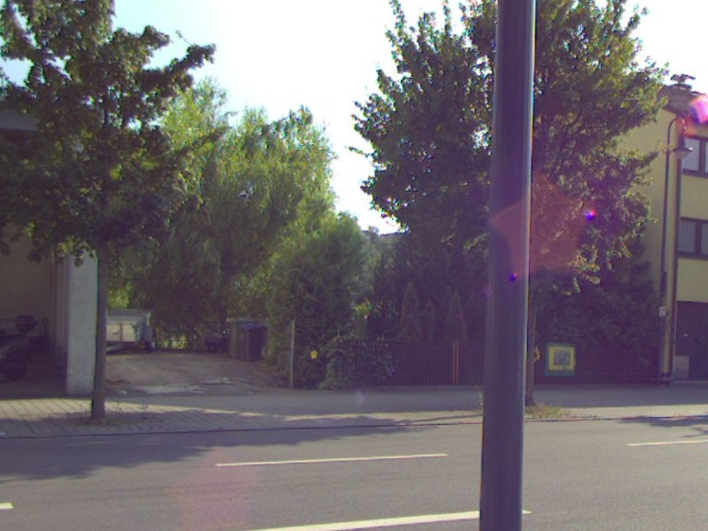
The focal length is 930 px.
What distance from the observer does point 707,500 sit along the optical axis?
8114mm

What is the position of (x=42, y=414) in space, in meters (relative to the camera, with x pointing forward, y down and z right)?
(14.13, 2.15, -4.59)

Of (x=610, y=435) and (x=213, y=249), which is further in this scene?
(x=213, y=249)

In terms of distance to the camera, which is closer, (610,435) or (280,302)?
(610,435)

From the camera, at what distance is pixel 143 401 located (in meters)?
16.0

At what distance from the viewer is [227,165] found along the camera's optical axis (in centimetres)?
2852

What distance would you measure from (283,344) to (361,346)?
3.07 metres

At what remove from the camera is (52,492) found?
319 inches

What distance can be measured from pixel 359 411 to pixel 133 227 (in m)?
4.74

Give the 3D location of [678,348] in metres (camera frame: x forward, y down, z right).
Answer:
(25.49, 2.23, 9.10)

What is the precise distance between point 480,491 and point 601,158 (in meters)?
11.5

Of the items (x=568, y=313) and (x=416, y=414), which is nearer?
(x=416, y=414)

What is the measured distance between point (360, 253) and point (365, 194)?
9274 mm

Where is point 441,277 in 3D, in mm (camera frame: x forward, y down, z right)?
(27049, 353, 2563)

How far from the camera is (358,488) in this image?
8.47 metres

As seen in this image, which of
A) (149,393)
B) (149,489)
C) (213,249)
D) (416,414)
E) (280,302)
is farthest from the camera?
(213,249)

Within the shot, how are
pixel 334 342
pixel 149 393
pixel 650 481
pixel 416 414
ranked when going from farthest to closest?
pixel 334 342 → pixel 149 393 → pixel 416 414 → pixel 650 481

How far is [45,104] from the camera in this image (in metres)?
14.3

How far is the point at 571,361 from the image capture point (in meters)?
23.9

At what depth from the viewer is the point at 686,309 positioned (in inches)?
1013

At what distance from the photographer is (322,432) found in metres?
12.9

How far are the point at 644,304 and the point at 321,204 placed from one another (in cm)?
943

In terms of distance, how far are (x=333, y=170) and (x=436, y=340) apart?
33.4ft
